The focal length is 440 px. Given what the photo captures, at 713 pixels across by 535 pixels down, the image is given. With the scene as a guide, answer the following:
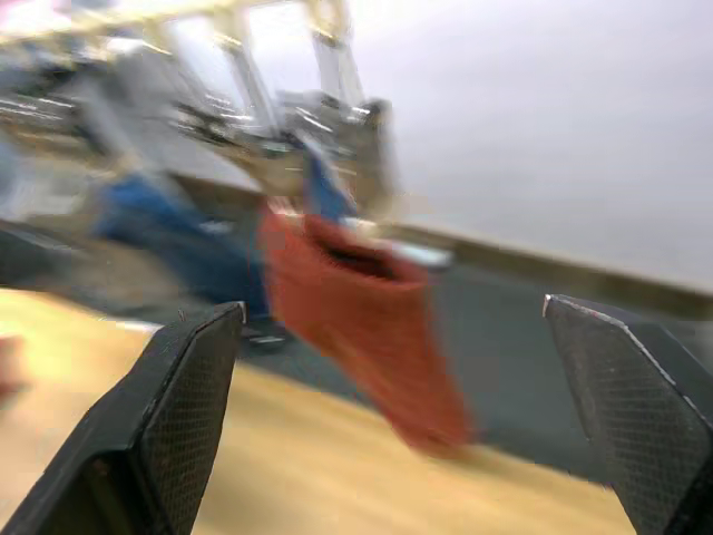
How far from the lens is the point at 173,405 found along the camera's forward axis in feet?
0.214

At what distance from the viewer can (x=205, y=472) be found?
3.12 inches

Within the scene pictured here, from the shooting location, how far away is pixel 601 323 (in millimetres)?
82

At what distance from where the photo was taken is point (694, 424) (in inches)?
2.31

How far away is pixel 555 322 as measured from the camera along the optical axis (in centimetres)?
10.3

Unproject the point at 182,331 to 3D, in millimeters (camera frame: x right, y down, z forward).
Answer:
(-32, 12, 79)

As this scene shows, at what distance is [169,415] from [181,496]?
1.5 cm

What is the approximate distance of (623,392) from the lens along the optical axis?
2.93 inches

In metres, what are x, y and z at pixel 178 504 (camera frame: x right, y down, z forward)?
(-0.028, 0.038, 0.068)

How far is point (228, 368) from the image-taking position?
93 millimetres

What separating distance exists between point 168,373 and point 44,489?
20 millimetres

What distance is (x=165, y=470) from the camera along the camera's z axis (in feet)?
0.206

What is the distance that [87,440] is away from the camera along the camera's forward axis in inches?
2.37

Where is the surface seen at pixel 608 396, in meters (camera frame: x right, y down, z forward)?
(0.046, 0.024, 0.079)
